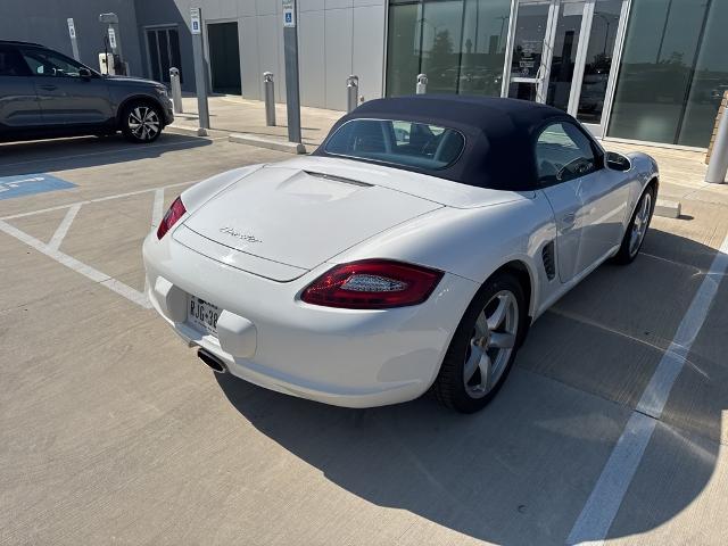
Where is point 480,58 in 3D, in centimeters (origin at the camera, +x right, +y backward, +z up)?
(278, -1282, 512)

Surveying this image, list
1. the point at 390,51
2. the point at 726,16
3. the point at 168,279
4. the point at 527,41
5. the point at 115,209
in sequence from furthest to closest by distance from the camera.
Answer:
1. the point at 390,51
2. the point at 527,41
3. the point at 726,16
4. the point at 115,209
5. the point at 168,279

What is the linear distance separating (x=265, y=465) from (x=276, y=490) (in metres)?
0.16

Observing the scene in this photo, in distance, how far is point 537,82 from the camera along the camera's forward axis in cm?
1190

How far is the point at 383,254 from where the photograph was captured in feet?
7.18

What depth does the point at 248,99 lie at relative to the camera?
19078mm

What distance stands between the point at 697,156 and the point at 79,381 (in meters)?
10.8

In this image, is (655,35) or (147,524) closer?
(147,524)

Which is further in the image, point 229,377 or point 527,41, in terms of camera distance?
point 527,41

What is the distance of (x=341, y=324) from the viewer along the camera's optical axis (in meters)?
2.08

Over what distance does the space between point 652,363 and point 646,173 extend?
2.01 metres

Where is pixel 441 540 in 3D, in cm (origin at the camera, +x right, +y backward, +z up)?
(30, -204, -102)

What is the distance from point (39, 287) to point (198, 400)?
6.91ft

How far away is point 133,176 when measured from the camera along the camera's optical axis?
25.3ft

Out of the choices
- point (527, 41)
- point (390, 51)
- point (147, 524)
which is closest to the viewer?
point (147, 524)

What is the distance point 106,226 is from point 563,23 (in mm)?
10078

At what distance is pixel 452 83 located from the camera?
1356 centimetres

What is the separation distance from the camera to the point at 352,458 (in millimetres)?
2434

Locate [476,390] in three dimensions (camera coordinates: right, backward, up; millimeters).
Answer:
(563, -2699, -592)

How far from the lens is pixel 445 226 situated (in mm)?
2396

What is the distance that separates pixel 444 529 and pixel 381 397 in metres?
0.55

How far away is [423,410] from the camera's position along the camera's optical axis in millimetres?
2754

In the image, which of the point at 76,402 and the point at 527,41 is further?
the point at 527,41
